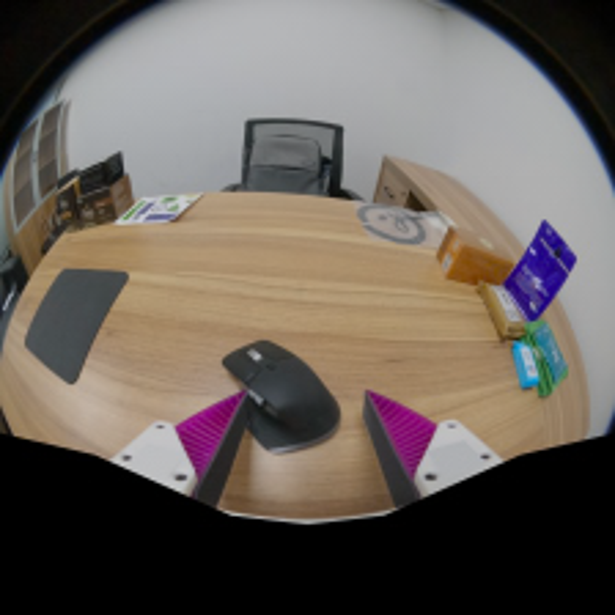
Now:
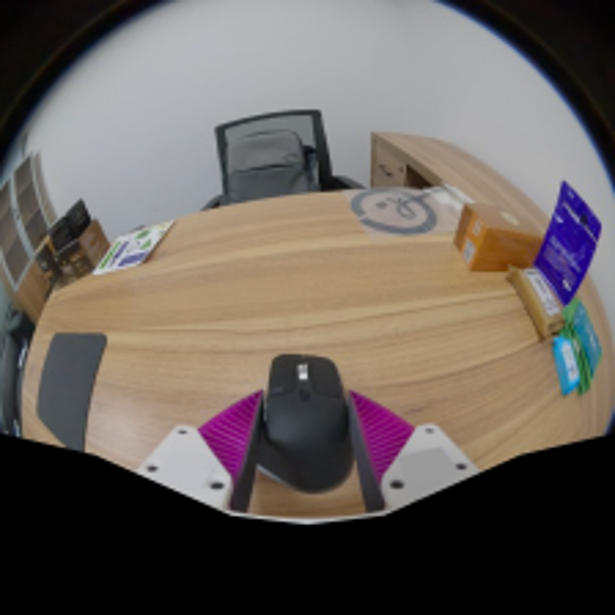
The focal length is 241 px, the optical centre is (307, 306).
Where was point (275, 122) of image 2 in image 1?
[301, 128]
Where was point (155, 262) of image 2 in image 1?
[182, 223]
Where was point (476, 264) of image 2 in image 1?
[451, 274]
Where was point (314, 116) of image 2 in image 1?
[337, 131]
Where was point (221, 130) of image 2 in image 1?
[250, 125]
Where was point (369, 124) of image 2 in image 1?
[384, 147]
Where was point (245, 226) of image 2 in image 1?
[269, 211]
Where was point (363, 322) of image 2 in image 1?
[358, 294]
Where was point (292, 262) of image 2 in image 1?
[307, 244]
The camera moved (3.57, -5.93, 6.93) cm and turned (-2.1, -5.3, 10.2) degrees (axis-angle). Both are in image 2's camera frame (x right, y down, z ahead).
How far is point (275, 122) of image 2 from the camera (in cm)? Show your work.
In image 1: (301, 128)
Lens distortion: too large to triangulate
Depth by eye ~ 72.1 cm
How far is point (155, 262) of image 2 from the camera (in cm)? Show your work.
In image 1: (182, 223)
Lens distortion: too large to triangulate
Depth by eye ~ 35.9 cm
